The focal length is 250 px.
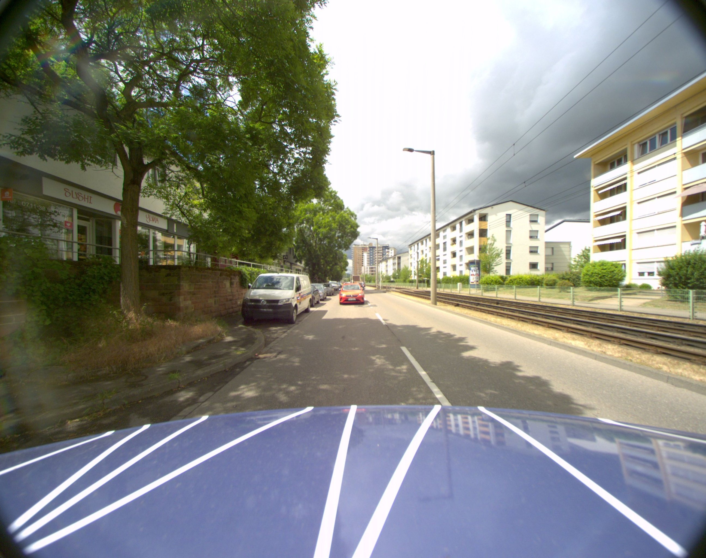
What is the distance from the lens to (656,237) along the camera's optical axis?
66.7 ft

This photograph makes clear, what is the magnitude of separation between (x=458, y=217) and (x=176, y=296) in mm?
49551

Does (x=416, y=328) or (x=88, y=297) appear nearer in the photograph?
(x=88, y=297)

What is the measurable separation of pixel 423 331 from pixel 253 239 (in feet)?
19.7

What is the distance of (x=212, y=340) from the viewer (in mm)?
6141

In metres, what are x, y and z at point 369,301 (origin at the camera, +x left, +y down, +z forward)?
(-1.18, 1.59, 19.76)

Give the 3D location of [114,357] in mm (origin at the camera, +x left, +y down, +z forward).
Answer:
(4090, 1294, 4228)

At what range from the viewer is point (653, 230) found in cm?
2053

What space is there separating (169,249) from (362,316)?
38.7 feet

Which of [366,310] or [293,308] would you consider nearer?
[293,308]

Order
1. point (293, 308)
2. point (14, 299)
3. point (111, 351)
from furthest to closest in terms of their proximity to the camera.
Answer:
point (293, 308), point (111, 351), point (14, 299)

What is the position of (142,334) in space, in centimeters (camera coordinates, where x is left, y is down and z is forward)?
(432, 107, 505)

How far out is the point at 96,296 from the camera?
5.60 m

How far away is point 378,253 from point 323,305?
3077 centimetres

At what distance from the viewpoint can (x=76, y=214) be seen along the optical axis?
8.19m

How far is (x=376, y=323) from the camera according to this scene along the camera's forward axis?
9853mm

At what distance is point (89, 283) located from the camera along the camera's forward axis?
18.1 feet

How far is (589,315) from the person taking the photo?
11.8m

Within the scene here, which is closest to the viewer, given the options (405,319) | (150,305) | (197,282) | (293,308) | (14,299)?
(14,299)

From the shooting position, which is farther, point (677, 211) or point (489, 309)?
point (677, 211)

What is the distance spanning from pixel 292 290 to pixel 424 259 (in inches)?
2192

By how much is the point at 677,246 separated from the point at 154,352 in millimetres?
31381

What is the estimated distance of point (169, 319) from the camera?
6.95 m
